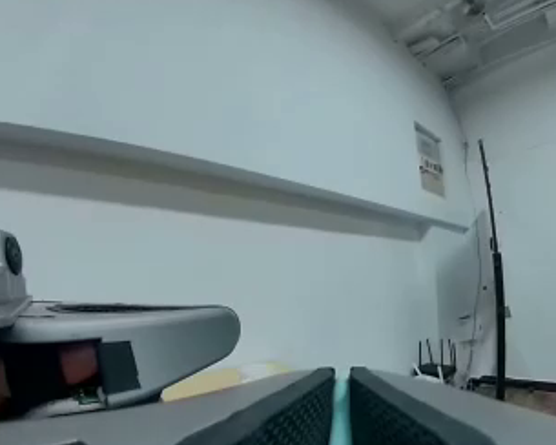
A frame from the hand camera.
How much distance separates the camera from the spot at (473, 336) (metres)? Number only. 1.96
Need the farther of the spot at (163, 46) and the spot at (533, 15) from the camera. spot at (533, 15)
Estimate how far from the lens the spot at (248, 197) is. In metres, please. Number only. 1.23
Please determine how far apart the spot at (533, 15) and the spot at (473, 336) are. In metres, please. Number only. 3.03
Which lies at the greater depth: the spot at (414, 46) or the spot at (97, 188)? spot at (414, 46)
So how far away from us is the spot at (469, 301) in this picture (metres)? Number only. 2.02
